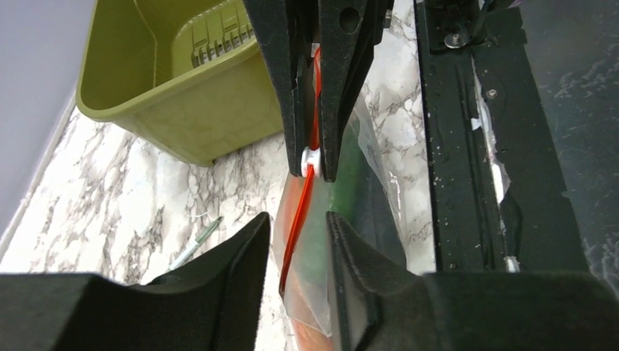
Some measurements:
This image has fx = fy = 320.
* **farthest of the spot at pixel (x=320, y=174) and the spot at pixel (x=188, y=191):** The spot at pixel (x=188, y=191)
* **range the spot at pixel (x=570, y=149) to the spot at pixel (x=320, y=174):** 30.9 centimetres
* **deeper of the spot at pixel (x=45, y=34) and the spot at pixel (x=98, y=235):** The spot at pixel (x=45, y=34)
